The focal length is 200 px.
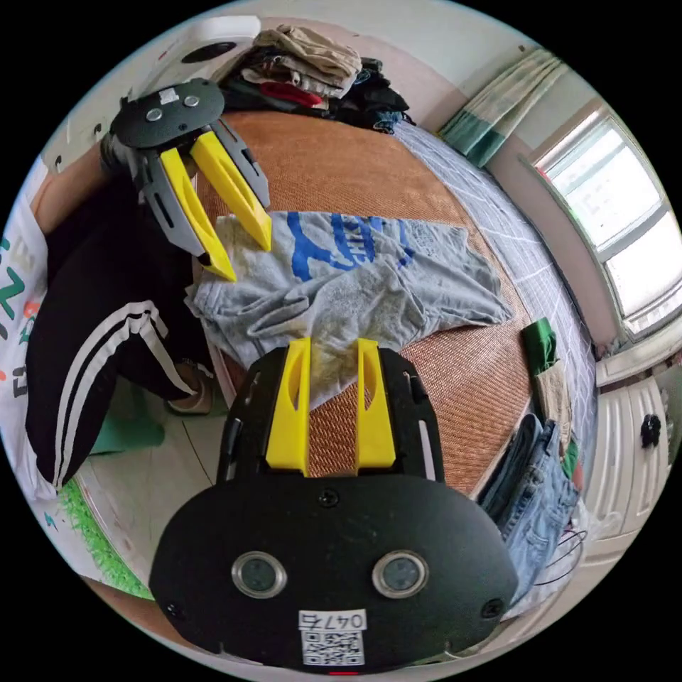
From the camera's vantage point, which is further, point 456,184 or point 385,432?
point 456,184

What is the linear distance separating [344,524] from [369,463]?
2.4 cm

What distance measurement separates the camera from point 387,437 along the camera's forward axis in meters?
0.068

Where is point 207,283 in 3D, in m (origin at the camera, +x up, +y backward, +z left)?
(0.063, -0.170, 0.136)

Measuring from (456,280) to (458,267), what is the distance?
5.3 cm

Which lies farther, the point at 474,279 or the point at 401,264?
the point at 474,279

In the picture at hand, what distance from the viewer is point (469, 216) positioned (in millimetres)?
496

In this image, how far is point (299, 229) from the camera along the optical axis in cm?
22.3

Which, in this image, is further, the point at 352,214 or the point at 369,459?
the point at 352,214

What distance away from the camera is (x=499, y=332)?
35.0cm

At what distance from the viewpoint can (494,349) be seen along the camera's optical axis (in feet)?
1.072

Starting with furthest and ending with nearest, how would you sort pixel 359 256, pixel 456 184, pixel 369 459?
pixel 456 184 → pixel 359 256 → pixel 369 459

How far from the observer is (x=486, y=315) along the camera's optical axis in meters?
0.320

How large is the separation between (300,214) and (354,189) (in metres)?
0.173

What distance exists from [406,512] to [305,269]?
0.727ft

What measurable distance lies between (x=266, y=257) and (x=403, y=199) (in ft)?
1.187

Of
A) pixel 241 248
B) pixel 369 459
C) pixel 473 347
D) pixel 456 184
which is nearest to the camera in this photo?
pixel 369 459

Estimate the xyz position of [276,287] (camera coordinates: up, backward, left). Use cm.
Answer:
(6.1, -19.6, 6.9)

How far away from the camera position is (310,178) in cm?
28.3

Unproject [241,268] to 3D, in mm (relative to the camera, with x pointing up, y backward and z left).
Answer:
(83, -189, 109)

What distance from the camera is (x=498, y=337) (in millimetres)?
344

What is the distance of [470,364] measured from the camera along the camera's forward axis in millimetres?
286

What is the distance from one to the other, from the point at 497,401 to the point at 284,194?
0.502 meters
